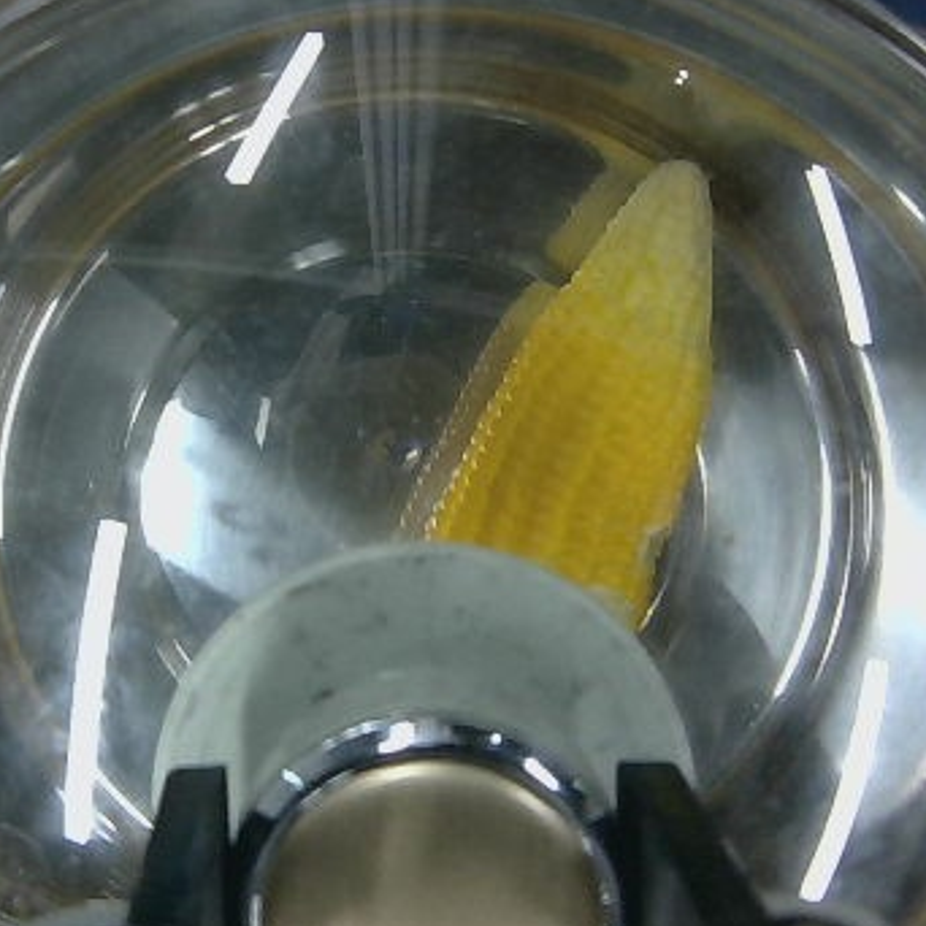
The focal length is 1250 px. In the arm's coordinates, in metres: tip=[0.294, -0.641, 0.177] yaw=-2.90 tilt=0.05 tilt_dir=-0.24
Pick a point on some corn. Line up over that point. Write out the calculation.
Corn: at (559, 467)
Where the gripper would land: (423, 841)
Offset right in the picture ≈ 0.028 m
Offset up in the picture ≈ 0.036 m
Picture right, in the arm's axes = (cos(yaw), sin(yaw)) = (cos(-2.90), sin(-2.90)) = (-0.971, -0.239)
Picture up, in the arm's axes = (-sin(yaw), cos(yaw)) = (0.239, -0.971)
Move = offset right × picture right + offset up × picture up = 0.028 × (-0.971, -0.239) + 0.036 × (0.239, -0.971) = (-0.019, -0.042) m
Goal = tip + move = (0.294, -0.641) + (-0.019, -0.042) = (0.275, -0.683) m
Distance to move = √((-0.019)² + (-0.042)²) = 0.046 m
Lined up before moving (within 0.02 m)? 0.046 ≥ 0.02, so no
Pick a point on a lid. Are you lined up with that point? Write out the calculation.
Lid: at (101, 339)
Where the gripper would land: (423, 841)
Offset right in the picture ≈ -0.059 m
Offset up in the picture ≈ 0.062 m
Picture right, in the arm's axes = (cos(yaw), sin(yaw)) = (cos(-2.90), sin(-2.90)) = (-0.971, -0.239)
Picture up, in the arm's axes = (-sin(yaw), cos(yaw)) = (0.239, -0.971)
Move = offset right × picture right + offset up × picture up = -0.059 × (-0.971, -0.239) + 0.062 × (0.239, -0.971) = (0.072, -0.046) m
Goal = tip + move = (0.294, -0.641) + (0.072, -0.046) = (0.366, -0.687) m
Distance to move = √(0.072² + (-0.046)²) = 0.085 m
Lined up (within 0.02 m)? 0.085 ≥ 0.02, so no
